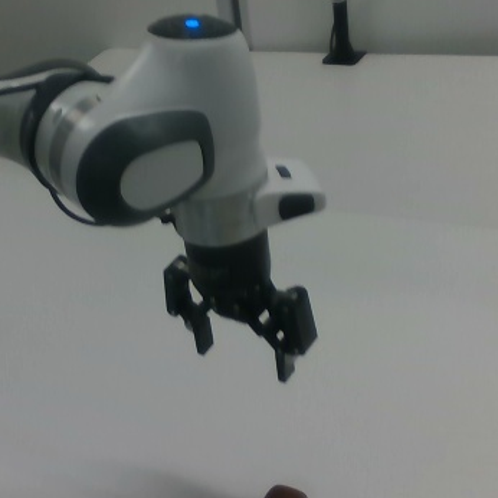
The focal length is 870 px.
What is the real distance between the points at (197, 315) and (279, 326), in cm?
7.9
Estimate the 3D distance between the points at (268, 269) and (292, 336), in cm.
6.3
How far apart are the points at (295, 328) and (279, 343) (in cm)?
3.0
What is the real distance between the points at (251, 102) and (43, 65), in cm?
17.7
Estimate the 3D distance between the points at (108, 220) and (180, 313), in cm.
23.2
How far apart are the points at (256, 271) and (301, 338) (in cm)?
7.5
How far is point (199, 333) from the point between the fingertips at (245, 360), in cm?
5.2
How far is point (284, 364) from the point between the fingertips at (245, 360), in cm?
5.3
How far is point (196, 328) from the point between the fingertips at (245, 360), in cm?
5.7
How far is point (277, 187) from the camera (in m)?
0.717
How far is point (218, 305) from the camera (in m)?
0.814
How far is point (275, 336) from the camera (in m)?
0.791
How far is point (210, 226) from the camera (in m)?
0.716
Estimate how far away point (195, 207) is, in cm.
71.0
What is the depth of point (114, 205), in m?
0.636
